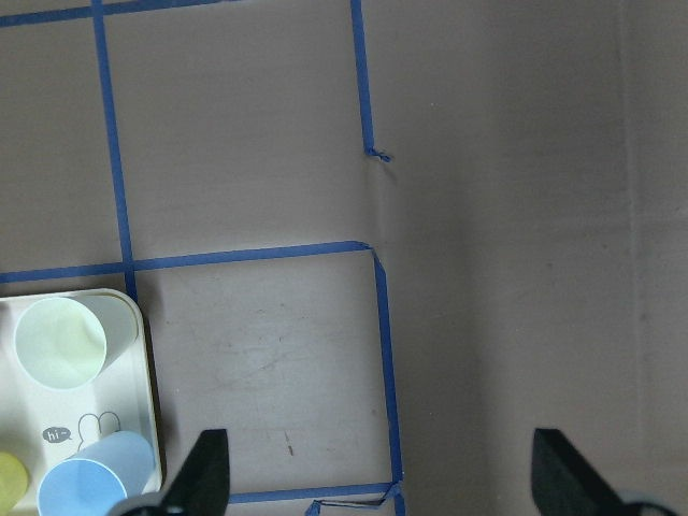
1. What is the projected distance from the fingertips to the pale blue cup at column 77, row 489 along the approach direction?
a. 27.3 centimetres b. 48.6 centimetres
a. 27.3 centimetres
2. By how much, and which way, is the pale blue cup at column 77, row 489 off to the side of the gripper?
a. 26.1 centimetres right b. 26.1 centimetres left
b. 26.1 centimetres left
